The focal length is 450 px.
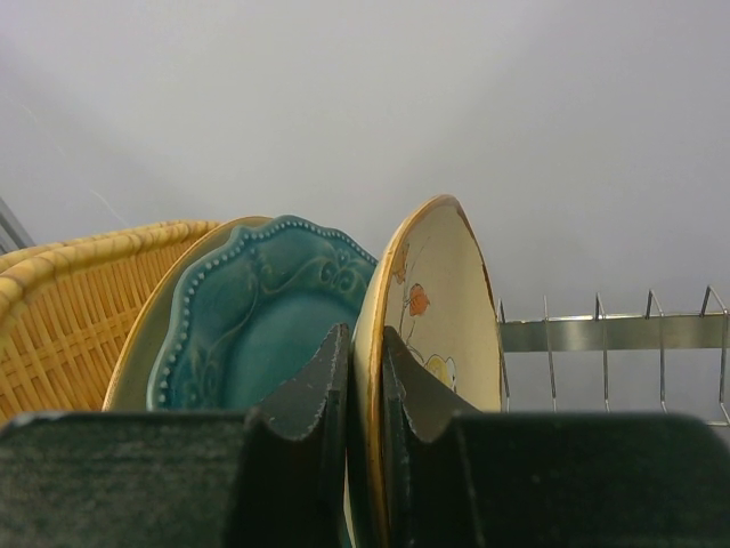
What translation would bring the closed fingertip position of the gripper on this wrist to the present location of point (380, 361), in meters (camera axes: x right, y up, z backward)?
(0.005, -0.002, 0.033)

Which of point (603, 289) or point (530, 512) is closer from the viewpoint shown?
point (530, 512)

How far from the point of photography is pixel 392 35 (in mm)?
357

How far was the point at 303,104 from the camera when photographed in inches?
15.99

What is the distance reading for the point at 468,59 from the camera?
353mm

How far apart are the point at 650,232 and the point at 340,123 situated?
0.291 metres

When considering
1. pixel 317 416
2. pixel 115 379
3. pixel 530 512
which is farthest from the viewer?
pixel 115 379

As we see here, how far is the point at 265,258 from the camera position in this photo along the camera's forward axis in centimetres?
19.4

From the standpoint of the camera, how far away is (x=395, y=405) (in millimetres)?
83

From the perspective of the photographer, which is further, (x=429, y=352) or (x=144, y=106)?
(x=144, y=106)

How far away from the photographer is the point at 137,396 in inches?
5.47

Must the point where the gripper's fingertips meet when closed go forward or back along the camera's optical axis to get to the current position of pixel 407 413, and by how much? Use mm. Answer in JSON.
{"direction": "back", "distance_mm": 73}

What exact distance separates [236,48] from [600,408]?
21.18 inches

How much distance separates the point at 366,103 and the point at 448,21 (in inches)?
3.64

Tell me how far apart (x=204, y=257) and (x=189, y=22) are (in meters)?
0.326

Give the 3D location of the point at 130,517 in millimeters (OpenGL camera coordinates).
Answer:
(-16, -16, -30)

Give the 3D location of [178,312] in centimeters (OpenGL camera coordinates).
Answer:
(-6.5, -1.1, -15.1)

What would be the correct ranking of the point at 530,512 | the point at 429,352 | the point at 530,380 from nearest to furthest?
the point at 530,512 → the point at 429,352 → the point at 530,380

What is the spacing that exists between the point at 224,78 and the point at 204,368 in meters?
0.345

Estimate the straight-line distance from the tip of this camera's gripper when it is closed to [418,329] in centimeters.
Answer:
5.1

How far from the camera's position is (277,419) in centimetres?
7.4

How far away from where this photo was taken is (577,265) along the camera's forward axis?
0.422 meters

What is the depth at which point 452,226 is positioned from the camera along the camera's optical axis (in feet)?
0.690

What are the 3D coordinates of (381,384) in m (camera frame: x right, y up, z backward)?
(0.003, -0.026, -0.112)

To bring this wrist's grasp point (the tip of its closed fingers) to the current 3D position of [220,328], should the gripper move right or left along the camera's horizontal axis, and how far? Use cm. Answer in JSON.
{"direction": "left", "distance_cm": 5.4}

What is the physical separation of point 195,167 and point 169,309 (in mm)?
360

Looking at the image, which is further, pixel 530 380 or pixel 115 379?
pixel 530 380
